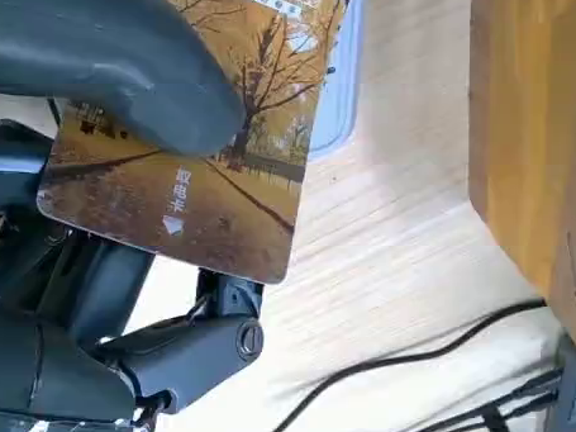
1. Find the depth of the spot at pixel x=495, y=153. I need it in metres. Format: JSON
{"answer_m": 0.201}
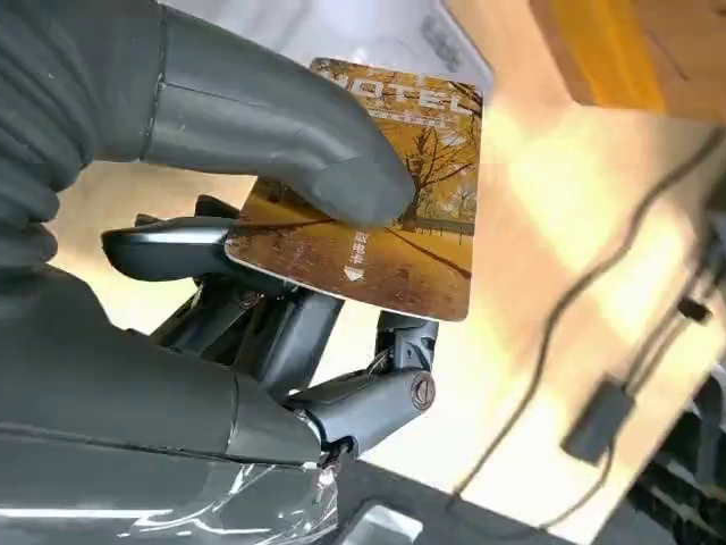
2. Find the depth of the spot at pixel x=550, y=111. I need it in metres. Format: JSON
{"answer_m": 0.249}
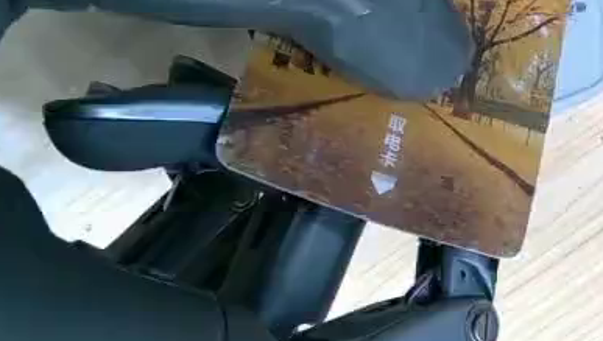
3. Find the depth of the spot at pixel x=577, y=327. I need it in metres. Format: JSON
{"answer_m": 0.242}
